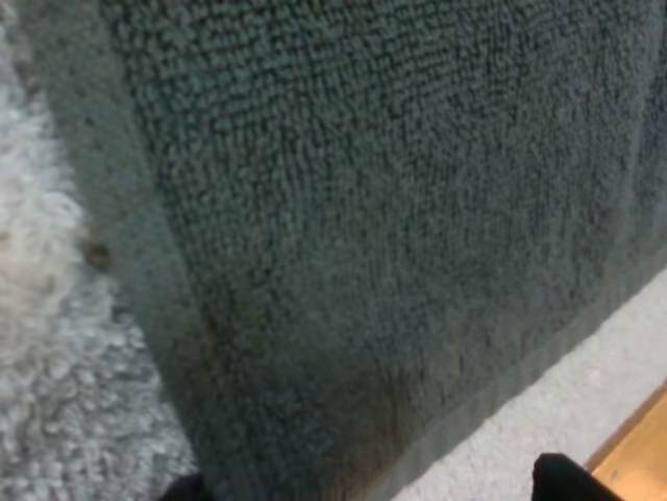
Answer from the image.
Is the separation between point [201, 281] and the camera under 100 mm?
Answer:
yes
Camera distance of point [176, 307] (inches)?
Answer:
around 3.3 in
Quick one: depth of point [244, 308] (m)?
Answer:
around 0.090 m
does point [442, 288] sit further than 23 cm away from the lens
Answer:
no
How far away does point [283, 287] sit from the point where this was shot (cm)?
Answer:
around 9.4 cm
